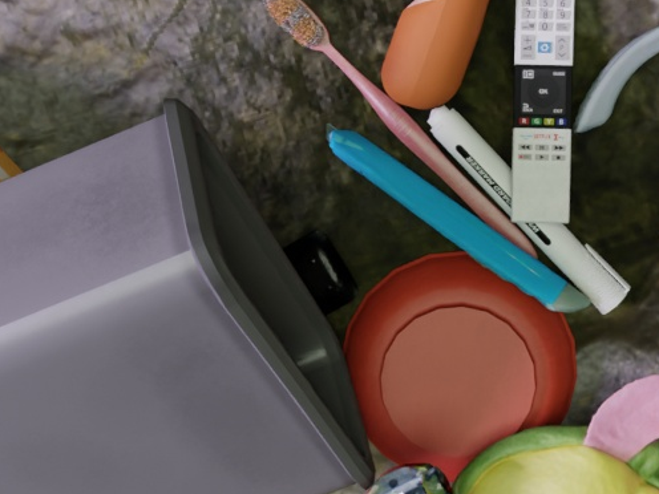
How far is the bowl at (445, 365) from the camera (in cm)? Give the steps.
Edge pixels: (346, 362), (576, 362)
Real size across the line of sight ≈ 11.6 cm
Size in pixels = 576 - 346 = 230 px
Focal length ≈ 1220 px
Depth = focal length × real size / size in pixels = 1220 × 11.6 / 230 = 61.5 cm
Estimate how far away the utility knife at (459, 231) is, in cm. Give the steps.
Edge pixels: (328, 132), (577, 311)
Real size across the line of sight ≈ 15.1 cm
Size in pixels = √((577 - 328)² + (311 - 132)²) = 307 px
Depth = focal length × real size / size in pixels = 1220 × 15.1 / 307 = 60.0 cm
